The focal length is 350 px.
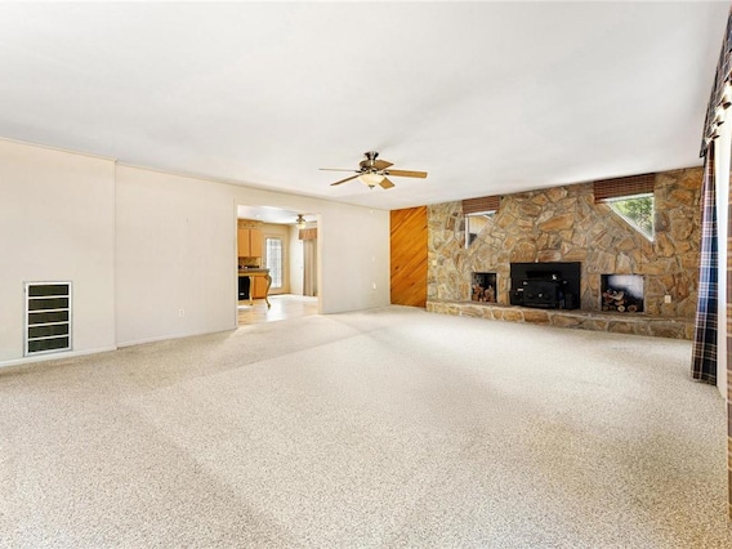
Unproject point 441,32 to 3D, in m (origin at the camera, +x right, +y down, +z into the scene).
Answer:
(0.43, -1.37, 2.01)

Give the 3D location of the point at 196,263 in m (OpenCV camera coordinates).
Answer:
(-2.56, -0.16, 5.26)

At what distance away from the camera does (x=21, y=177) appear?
3.69m

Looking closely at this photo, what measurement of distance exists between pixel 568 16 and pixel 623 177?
4.65 meters

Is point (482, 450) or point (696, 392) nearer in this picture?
point (482, 450)

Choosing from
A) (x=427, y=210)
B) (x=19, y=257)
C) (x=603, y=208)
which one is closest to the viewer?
(x=19, y=257)

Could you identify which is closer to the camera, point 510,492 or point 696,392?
point 510,492

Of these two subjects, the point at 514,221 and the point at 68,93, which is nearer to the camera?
the point at 68,93

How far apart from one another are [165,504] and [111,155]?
4.12 meters

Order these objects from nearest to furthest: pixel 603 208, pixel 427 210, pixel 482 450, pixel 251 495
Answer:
pixel 251 495, pixel 482 450, pixel 603 208, pixel 427 210

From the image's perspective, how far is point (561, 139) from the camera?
3.80 meters

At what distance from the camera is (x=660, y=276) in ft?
17.8

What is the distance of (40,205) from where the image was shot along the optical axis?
3.80 meters

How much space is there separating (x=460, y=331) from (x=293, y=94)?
4.13 metres

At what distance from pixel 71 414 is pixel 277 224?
9694 mm

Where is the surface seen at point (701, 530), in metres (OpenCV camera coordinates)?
(1.35, 1.03, 1.45)

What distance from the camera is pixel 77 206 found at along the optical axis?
13.3 feet

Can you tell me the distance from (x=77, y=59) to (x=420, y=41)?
216cm

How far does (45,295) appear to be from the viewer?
3866 mm

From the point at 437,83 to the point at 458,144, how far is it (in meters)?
1.39

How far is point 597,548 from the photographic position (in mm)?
1353

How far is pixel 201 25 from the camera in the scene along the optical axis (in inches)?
75.2

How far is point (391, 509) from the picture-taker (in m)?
1.56
